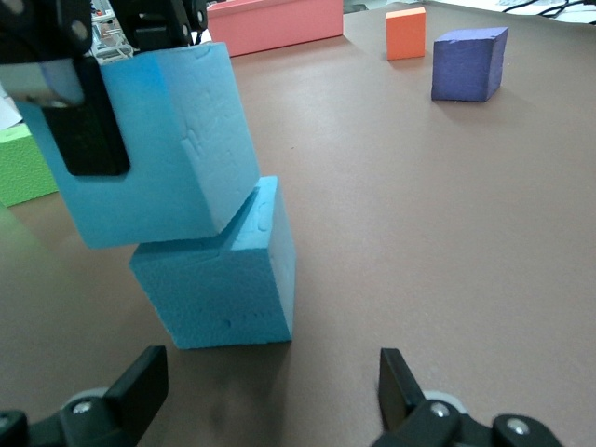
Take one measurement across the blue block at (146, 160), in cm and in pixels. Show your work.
Physical span ≈ 6.4 cm
Endpoints: (118, 61), (169, 239)
Span in pixels = √((169 - 118)² + (239 - 61)²) = 185 px
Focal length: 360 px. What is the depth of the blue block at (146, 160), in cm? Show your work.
Depth = focal length × physical span / span in pixels = 360 × 6.4 / 185 = 12.5 cm
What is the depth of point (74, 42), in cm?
10.3
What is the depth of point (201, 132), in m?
0.13
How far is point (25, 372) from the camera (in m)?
0.19
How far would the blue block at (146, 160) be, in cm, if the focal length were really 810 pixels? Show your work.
Depth = focal length × physical span / span in pixels = 810 × 6.4 / 185 = 28.0 cm
